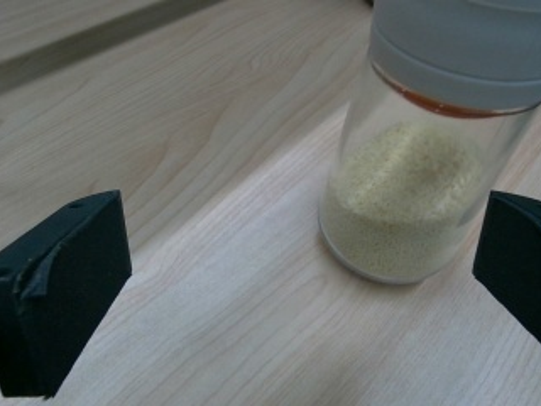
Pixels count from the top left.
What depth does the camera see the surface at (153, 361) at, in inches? About 7.0 in
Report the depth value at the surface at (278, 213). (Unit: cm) About 23.2 cm
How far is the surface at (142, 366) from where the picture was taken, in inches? About 7.0 in
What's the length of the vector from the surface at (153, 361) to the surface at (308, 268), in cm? About 9.4 cm
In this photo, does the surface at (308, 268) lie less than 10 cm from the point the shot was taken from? No
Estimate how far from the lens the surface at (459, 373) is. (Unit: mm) About 180 mm
